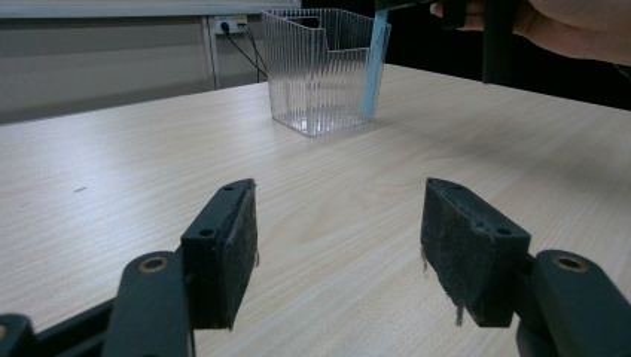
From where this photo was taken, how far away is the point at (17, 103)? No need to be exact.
around 118cm
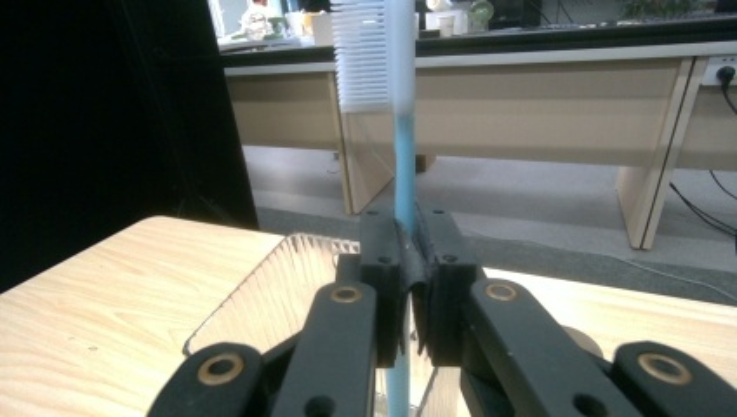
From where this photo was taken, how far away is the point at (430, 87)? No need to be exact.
around 140cm
